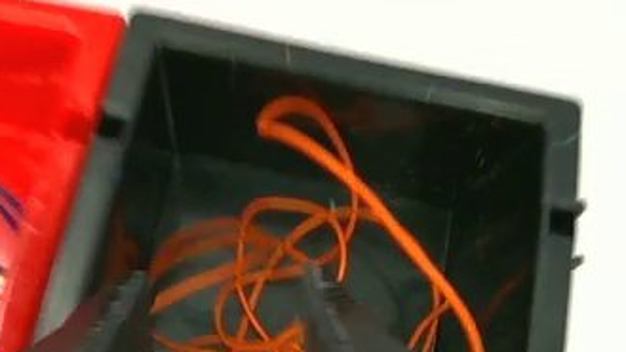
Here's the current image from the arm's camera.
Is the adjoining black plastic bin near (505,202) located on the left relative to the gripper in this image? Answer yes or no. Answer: No.
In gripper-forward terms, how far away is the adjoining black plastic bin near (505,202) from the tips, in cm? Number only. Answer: 4.5
